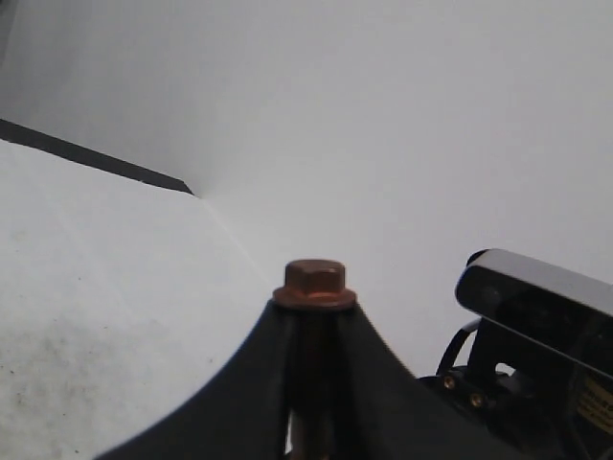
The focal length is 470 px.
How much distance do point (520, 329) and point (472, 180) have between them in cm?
49.7

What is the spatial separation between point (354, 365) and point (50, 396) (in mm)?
329

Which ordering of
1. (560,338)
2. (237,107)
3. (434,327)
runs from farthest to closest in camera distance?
1. (237,107)
2. (434,327)
3. (560,338)

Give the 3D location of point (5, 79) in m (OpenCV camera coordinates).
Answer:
(-0.714, -0.309, 1.129)

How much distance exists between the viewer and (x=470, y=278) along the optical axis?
0.19 meters

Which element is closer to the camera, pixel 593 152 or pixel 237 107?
pixel 593 152

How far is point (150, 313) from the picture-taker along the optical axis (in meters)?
0.50

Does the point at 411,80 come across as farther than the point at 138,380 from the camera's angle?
Yes

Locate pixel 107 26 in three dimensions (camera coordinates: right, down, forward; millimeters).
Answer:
(-411, -377, 983)

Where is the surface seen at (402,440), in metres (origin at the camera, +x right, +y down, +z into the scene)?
(0.013, 0.030, 0.063)

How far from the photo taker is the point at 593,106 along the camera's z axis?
586 mm

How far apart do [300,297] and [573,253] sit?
0.59 m

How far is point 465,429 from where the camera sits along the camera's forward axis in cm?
6.7

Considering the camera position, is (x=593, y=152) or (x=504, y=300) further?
(x=593, y=152)

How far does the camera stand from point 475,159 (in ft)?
2.12

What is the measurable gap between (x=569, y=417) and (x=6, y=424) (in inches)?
12.36

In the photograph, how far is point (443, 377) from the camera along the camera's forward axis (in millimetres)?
187

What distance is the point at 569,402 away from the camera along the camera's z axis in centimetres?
18.7

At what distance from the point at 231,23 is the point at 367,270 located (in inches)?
19.29

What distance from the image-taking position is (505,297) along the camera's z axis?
18.4 cm

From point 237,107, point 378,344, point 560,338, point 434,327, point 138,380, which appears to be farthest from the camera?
point 237,107

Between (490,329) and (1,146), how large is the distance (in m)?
0.56

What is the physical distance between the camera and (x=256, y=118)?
2.659 ft
